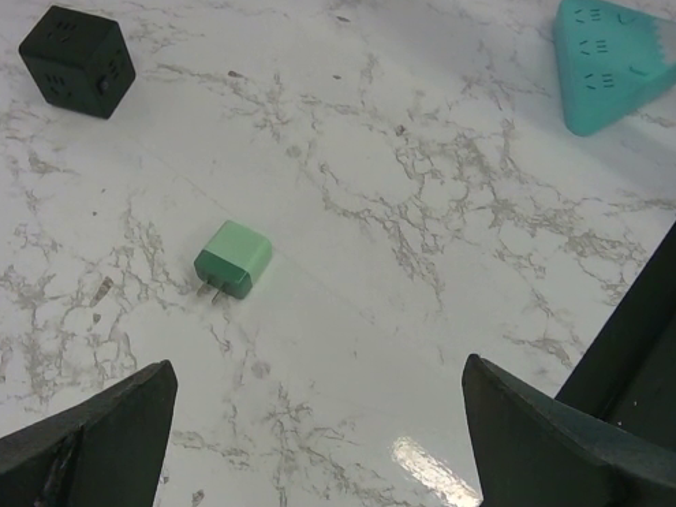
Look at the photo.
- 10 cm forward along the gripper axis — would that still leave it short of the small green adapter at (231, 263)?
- yes
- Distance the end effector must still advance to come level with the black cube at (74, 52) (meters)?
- Looks like 0.340 m.
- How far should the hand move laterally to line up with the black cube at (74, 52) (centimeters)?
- For the black cube at (74, 52): 19.4 cm left.
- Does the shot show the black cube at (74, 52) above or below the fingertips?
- In the shot, the black cube at (74, 52) is above the fingertips.
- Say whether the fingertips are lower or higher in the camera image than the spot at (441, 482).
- In the camera image, the fingertips appear higher than the spot at (441, 482).
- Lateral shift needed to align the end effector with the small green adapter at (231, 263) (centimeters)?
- 6.3 cm left, roughly.
